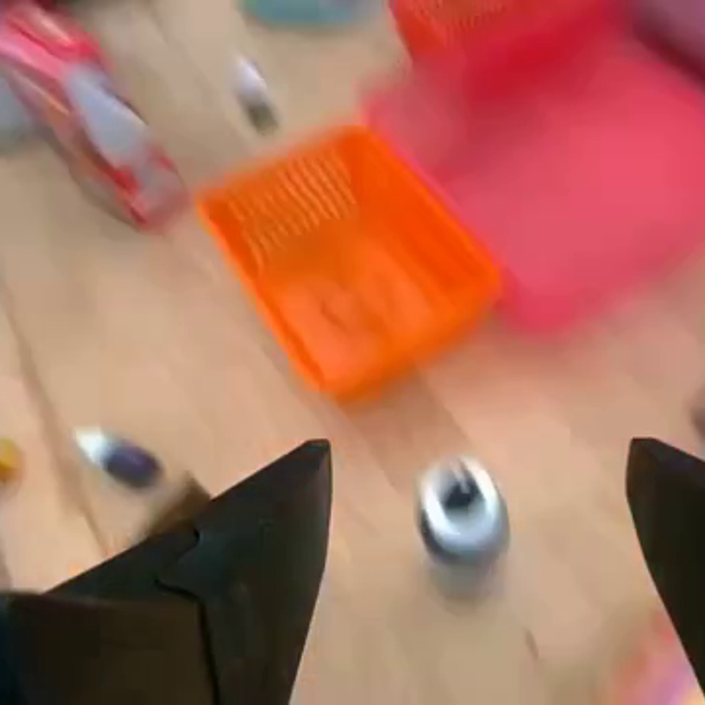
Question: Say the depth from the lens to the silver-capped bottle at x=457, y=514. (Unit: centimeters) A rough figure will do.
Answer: About 23 cm

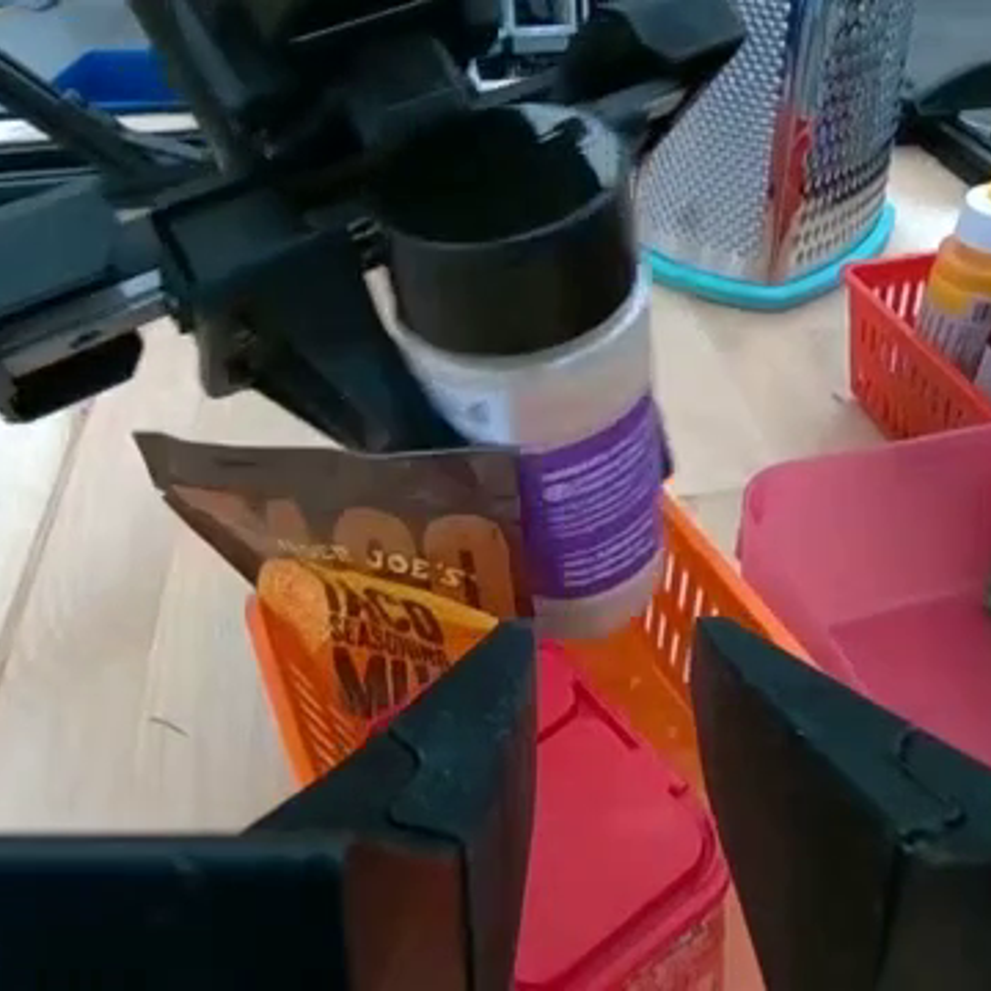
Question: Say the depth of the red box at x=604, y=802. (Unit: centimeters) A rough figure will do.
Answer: About 16 cm

